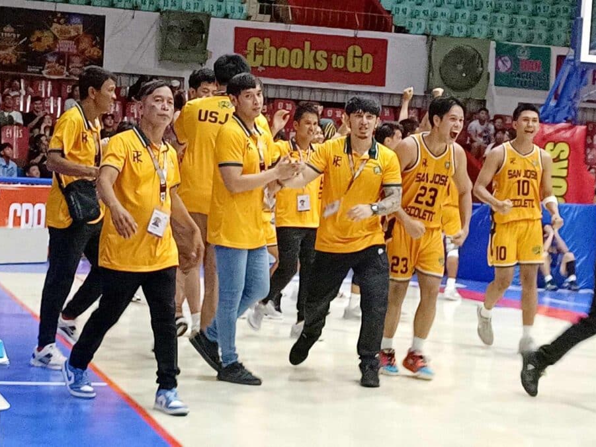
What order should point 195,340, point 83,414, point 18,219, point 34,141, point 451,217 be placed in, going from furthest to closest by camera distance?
1. point 34,141
2. point 18,219
3. point 451,217
4. point 195,340
5. point 83,414

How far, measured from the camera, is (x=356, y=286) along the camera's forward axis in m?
8.95

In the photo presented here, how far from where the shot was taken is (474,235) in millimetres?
13327

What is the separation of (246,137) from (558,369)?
2.92 meters

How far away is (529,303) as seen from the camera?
7.15 m

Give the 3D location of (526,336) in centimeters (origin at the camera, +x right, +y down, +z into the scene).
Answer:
(168, 83, 716)

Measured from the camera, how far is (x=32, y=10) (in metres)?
17.1

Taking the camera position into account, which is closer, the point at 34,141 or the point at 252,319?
the point at 252,319

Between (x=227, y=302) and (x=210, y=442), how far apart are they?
4.24 ft

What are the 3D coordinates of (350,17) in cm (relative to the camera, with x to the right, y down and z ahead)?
(104, -405, 1917)

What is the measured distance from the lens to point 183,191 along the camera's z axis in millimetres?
6546

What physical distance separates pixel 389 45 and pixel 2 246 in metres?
9.22

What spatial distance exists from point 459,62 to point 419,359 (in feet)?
44.4

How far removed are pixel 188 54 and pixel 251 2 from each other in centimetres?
186

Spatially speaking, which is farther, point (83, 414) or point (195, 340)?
point (195, 340)

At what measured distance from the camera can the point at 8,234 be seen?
12506 millimetres

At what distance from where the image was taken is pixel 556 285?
12.7 m

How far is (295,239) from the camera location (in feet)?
25.6

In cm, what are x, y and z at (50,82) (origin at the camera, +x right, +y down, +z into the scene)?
(-443, -253, 1753)

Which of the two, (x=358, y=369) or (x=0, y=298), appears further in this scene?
(x=0, y=298)

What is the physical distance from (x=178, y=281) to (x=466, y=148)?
1283 centimetres

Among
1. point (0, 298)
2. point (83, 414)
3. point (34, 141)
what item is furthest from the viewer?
point (34, 141)

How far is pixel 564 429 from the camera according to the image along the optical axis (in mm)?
5133
